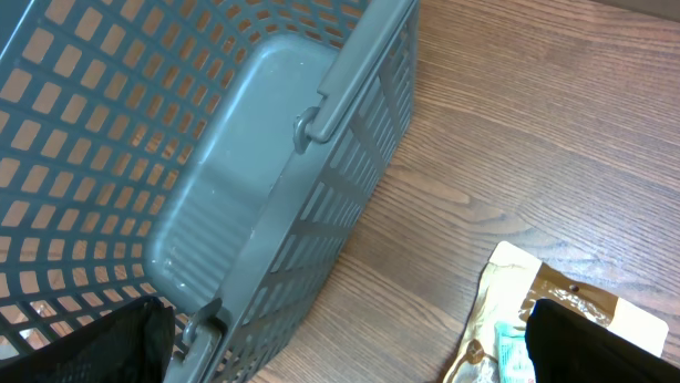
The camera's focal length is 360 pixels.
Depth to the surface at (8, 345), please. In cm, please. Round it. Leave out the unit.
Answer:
30
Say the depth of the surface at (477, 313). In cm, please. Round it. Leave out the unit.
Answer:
36
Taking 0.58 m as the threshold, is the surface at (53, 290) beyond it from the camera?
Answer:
Nope
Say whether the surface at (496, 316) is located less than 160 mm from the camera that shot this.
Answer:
Nope
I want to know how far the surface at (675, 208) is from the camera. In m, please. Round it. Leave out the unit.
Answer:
0.34
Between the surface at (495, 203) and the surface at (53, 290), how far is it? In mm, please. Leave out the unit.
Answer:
451
